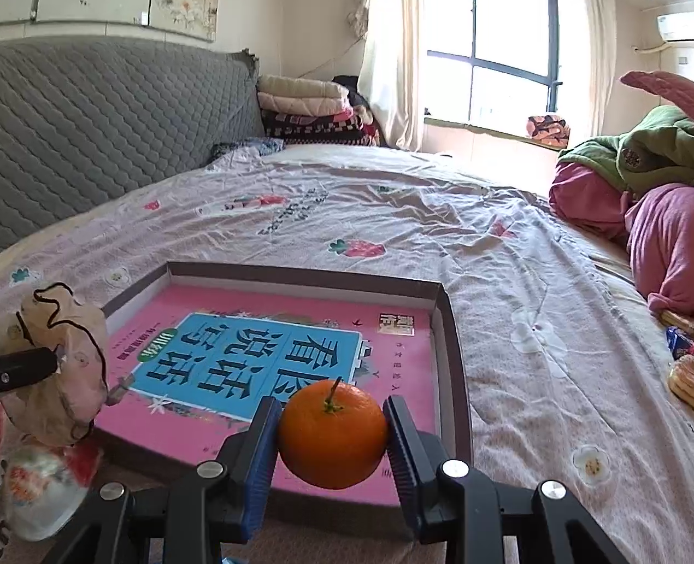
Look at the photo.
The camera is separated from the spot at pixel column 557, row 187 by 75.4 centimetres.
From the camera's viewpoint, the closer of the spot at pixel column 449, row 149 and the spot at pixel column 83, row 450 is the spot at pixel column 83, row 450.
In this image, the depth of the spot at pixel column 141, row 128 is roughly 86.5 centimetres.
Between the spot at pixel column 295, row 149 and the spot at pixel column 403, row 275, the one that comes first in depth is the spot at pixel column 403, row 275.
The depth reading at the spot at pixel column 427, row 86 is 287.9 centimetres.
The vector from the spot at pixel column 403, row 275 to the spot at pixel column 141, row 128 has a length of 100.6 centimetres.
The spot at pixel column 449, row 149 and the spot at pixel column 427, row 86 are 89.5 centimetres apart.
